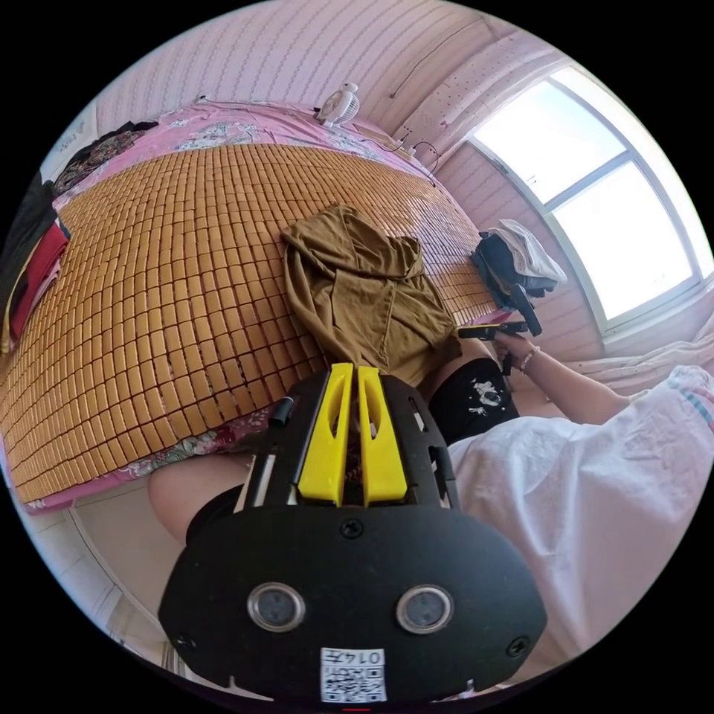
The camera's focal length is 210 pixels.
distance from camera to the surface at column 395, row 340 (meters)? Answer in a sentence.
The z-distance from the camera to the surface at column 395, row 340 is 0.483 m.
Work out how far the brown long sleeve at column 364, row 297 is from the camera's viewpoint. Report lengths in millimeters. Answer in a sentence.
Looking through the camera, the brown long sleeve at column 364, row 297 is about 466 mm away.
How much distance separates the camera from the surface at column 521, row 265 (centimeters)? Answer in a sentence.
The camera sees the surface at column 521, row 265 at a depth of 62.2 cm.
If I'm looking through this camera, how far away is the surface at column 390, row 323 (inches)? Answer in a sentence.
Along the camera's viewing axis, the surface at column 390, row 323 is 19.0 in out.
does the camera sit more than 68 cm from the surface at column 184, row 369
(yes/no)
No
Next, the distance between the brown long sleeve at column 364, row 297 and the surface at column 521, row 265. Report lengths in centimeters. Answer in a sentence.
The straight-line distance between the brown long sleeve at column 364, row 297 and the surface at column 521, row 265 is 69.1 cm.
